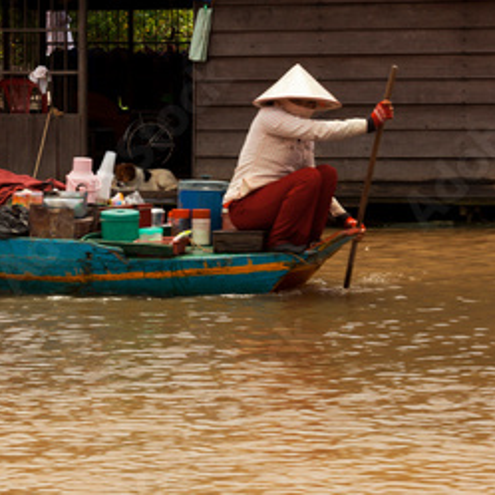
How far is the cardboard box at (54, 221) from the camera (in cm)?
1023.4
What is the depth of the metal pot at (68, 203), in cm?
1032.8
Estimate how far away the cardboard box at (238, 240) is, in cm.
989.1
